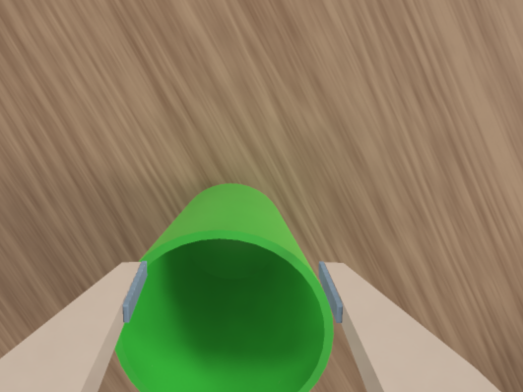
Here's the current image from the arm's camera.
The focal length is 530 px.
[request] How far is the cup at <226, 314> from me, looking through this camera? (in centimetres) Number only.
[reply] 24.3
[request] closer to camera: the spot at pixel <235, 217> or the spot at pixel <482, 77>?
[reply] spot at pixel <235, 217>
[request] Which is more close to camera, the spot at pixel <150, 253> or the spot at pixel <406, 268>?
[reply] spot at pixel <150, 253>
